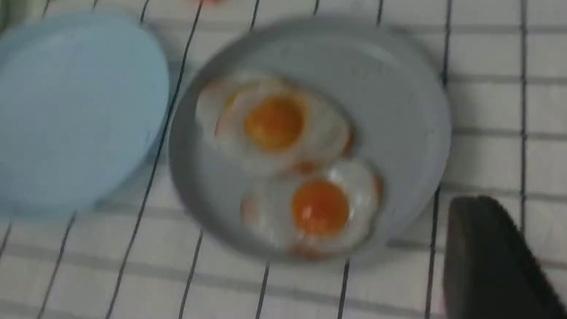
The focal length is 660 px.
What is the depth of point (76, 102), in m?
0.503
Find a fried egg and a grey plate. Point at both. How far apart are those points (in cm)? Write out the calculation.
Fried egg: pixel (306, 211), depth ≈ 40.3 cm
Grey plate: pixel (351, 60), depth ≈ 45.6 cm
Offset in the image plane ≈ 10.0 cm
Depth offset = 45.6 - 40.3 = 5.3 cm
Total distance = √(offset in the image plane² + depth offset²) = √(10.0² + 5.3²) = 11.3 cm
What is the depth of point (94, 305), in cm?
42.1
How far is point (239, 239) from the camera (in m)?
0.411
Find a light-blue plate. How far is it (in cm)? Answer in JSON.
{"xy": [53, 119], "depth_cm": 50.0}
